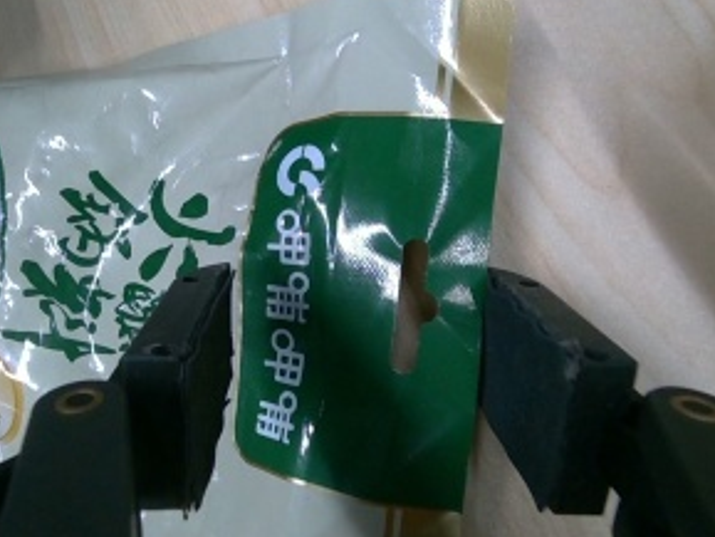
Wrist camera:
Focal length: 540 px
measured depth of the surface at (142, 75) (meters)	0.129
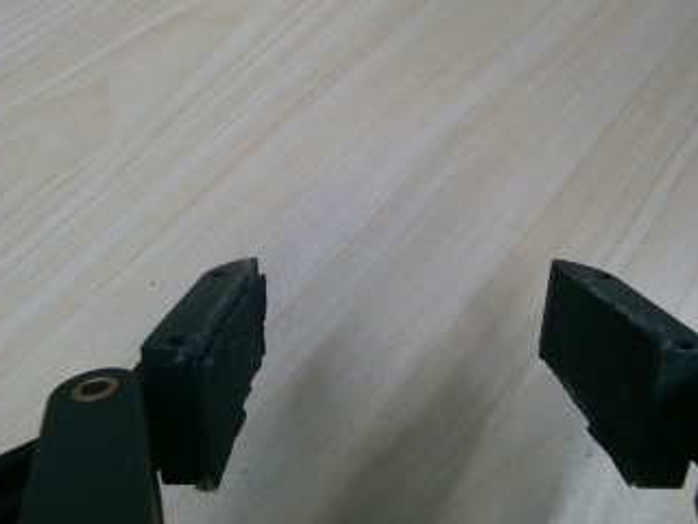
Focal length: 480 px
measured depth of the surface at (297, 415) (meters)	0.124
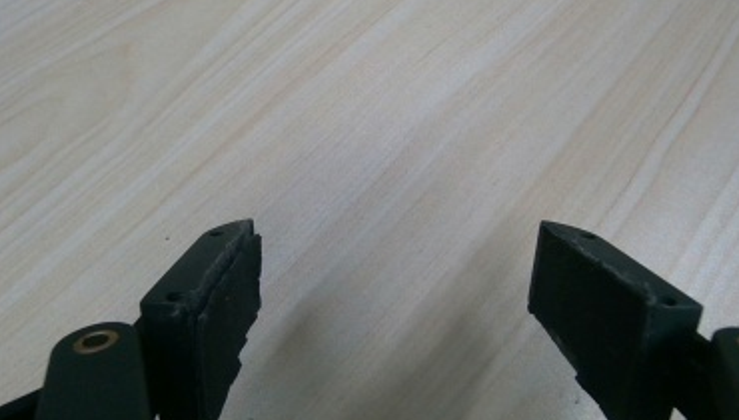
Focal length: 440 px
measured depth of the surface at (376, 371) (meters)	0.117
